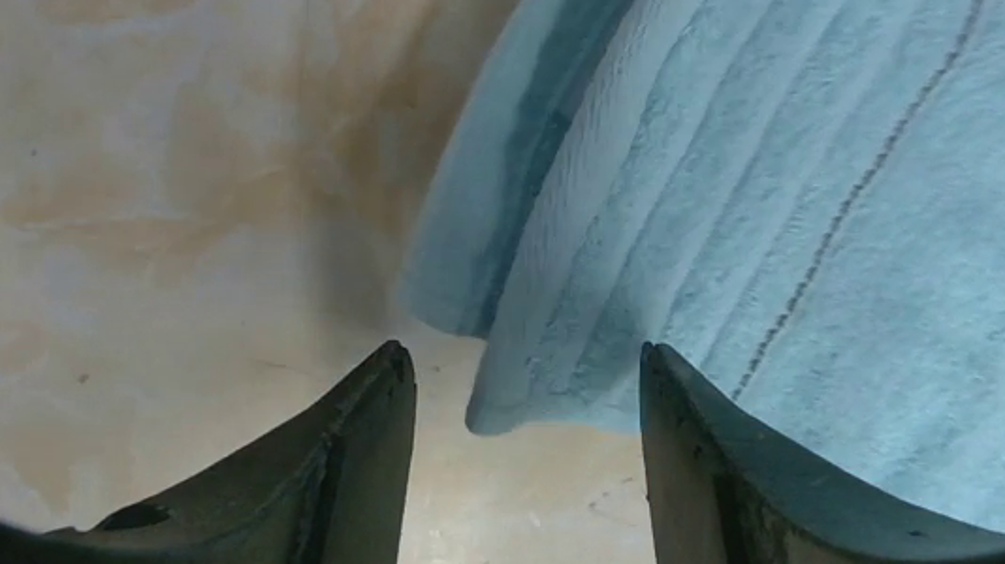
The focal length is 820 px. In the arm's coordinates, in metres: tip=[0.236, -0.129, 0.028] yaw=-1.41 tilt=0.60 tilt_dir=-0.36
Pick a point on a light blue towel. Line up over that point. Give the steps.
Light blue towel: at (908, 175)
Where the gripper would land: (519, 356)
Offset right in the picture ≈ 0.086 m
Offset up in the picture ≈ 0.028 m
Picture right, in the arm's axes = (cos(yaw), sin(yaw)) = (cos(-1.41), sin(-1.41)) = (0.160, -0.987)
Picture up, in the arm's axes = (-sin(yaw), cos(yaw)) = (0.987, 0.160)
Move = offset right · picture right + offset up · picture up = 0.086 · (0.160, -0.987) + 0.028 · (0.987, 0.160) = (0.041, -0.080) m
Goal = tip + move = (0.236, -0.129) + (0.041, -0.080) = (0.277, -0.209) m
Length of the move = √(0.041² + (-0.080)²) = 0.090 m
Already lined up (within 0.02 m)? 0.090 ≥ 0.02, so no
